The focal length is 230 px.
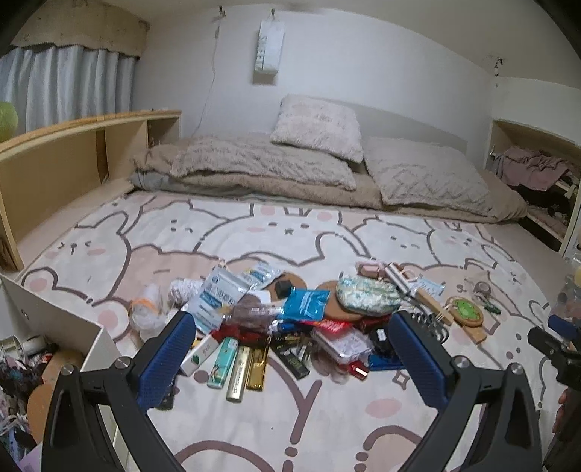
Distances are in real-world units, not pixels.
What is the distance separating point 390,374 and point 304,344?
0.419ft

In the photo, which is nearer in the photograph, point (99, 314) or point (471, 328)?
point (99, 314)

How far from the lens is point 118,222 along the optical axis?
505 mm

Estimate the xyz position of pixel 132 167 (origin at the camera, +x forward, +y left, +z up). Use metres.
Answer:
(0.767, 0.656, 0.295)

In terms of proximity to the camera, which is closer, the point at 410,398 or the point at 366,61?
the point at 410,398

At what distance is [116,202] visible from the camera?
0.583 meters

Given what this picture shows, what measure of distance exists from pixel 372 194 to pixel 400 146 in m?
0.364

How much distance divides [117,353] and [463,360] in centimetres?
25.4

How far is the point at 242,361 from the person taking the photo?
259mm

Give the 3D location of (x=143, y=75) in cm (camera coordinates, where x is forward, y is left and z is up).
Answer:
(86.6, 82.0, 91.8)

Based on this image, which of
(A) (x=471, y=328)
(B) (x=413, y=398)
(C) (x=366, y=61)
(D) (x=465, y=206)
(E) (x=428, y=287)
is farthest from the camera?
(C) (x=366, y=61)

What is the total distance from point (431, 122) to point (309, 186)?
36.89 inches

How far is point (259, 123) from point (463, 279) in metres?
1.091

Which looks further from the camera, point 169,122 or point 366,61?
point 169,122

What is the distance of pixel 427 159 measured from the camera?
87.2 cm

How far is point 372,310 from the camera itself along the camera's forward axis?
30.8 centimetres

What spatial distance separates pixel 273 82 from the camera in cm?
96.5

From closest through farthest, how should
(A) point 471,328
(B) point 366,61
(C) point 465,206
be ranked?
1. (A) point 471,328
2. (C) point 465,206
3. (B) point 366,61

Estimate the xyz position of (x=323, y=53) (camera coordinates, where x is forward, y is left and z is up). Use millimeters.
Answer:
(885, -165, 917)

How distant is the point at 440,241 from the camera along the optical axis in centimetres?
61.6

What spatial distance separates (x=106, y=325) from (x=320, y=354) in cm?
32.8

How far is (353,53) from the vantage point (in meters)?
0.877

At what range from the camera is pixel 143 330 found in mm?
226
